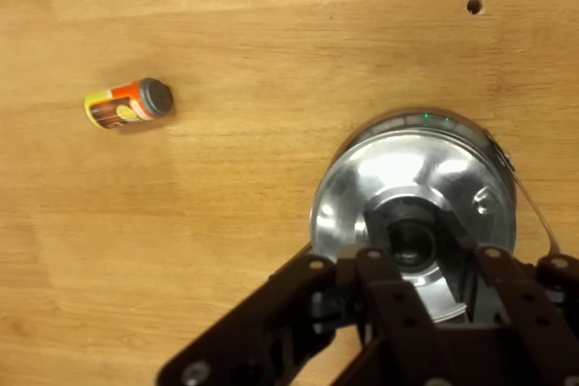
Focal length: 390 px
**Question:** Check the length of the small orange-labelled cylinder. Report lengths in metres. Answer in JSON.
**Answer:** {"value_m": 0.061}

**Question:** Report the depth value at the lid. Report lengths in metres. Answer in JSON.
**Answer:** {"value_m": 0.180}

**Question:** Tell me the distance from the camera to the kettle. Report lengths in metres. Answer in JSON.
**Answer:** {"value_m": 0.184}

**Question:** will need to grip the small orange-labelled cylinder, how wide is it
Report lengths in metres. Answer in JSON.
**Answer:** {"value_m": 0.026}

